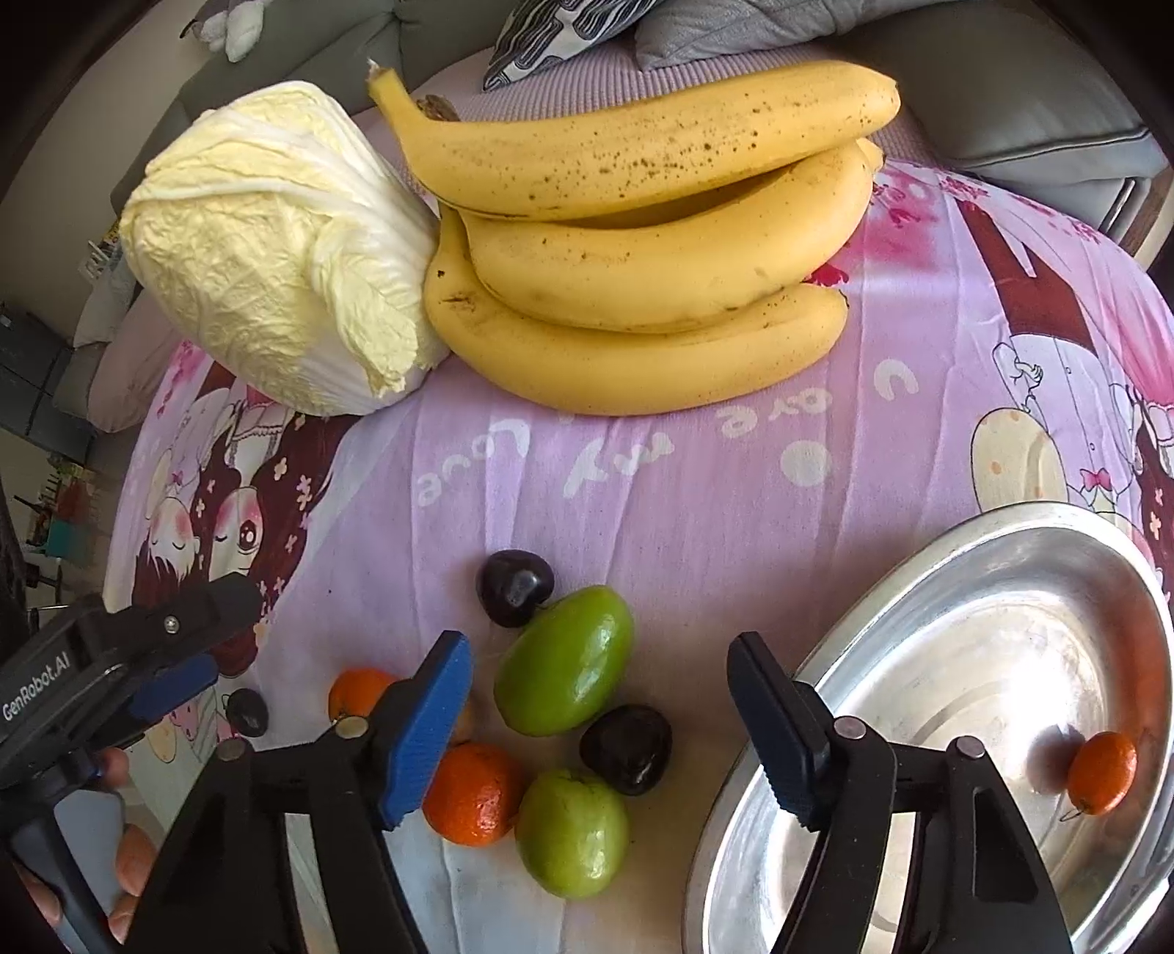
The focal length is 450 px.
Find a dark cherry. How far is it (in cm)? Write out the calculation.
Position in the image: (515, 581)
Edges: (487, 614), (536, 555)
Apparent size = sqrt((536 - 487)^2 + (614 - 555)^2) = 77 px
Physical size: about 2.8 cm
Depth = focal length * physical size / apparent size = 450 * 2.8 / 77 = 16.4 cm
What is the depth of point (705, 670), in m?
0.141
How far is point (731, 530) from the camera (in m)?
0.150
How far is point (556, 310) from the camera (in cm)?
13.5
